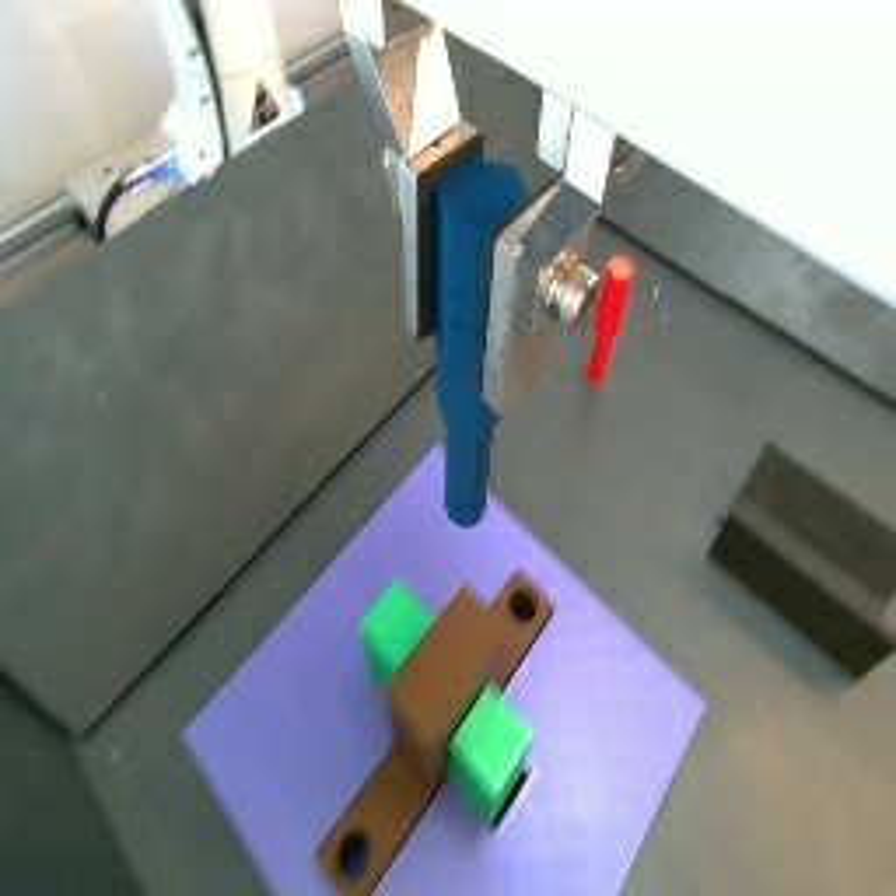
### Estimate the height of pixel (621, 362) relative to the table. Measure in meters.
0.000

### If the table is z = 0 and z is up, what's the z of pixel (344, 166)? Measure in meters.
0.133

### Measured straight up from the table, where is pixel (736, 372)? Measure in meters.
0.000

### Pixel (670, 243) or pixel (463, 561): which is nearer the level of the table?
pixel (670, 243)

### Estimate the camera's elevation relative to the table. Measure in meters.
0.393

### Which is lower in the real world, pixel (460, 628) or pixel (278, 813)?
pixel (278, 813)

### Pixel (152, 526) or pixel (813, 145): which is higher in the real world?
pixel (813, 145)

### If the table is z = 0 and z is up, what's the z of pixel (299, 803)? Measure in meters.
0.054

